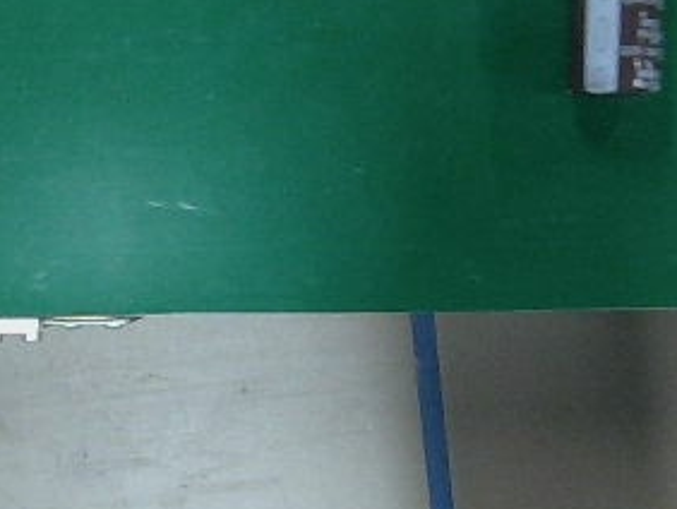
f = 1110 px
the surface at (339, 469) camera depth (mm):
472
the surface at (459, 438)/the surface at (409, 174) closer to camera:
surface at (409, 174)
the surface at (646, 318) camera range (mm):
469
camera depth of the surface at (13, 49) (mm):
392
